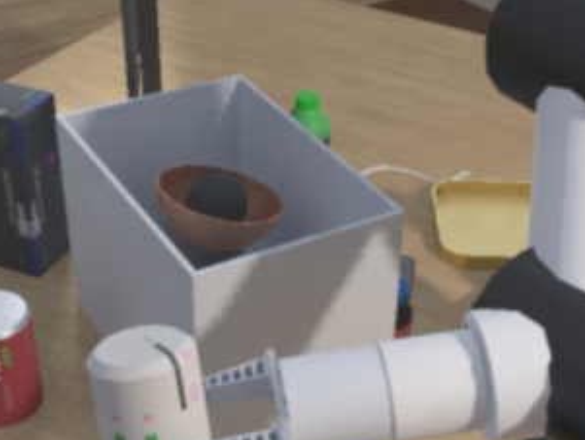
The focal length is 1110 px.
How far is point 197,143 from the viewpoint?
1170 millimetres

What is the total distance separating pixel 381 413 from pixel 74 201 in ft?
1.768

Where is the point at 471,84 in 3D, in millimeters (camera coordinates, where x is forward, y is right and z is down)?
(1660, 269, -202)

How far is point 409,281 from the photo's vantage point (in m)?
1.221

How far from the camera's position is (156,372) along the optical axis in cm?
62.4

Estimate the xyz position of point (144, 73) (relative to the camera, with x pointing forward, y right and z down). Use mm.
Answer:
(1375, -180, -179)

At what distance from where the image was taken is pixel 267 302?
3.000ft

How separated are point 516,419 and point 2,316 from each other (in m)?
0.520

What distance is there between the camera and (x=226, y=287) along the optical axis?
88.3cm

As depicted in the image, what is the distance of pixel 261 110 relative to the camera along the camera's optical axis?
1129mm

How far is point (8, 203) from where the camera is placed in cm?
118.5

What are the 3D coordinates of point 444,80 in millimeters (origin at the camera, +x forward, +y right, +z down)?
(1669, 229, -209)

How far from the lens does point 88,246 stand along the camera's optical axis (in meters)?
1.099

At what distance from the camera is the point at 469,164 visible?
1458 mm
